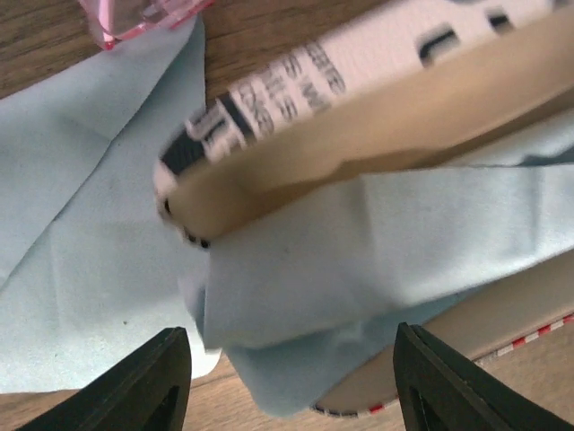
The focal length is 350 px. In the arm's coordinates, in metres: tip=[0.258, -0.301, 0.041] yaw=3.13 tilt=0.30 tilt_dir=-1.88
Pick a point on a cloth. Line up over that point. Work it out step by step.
Cloth: pixel (92, 265)
Where the gripper would land: (284, 301)
Offset right in the picture ≈ -0.065 m
Offset up in the picture ≈ 0.016 m
Picture right, in the arm's axes = (cos(yaw), sin(yaw)) = (cos(3.13), sin(3.13)) = (-1.000, 0.012)
Picture up, in the arm's axes = (-sin(yaw), cos(yaw)) = (-0.012, -1.000)
Move = offset right * picture right + offset up * picture up = -0.065 * (-1.000, 0.012) + 0.016 * (-0.012, -1.000) = (0.065, -0.017) m
New position = tip + move = (0.258, -0.301) + (0.065, -0.017) = (0.323, -0.318) m
Distance to move = sqrt(0.065^2 + (-0.017)^2) = 0.067 m
Lined up to begin with (within 0.02 m)? 0.067 >= 0.02, so no
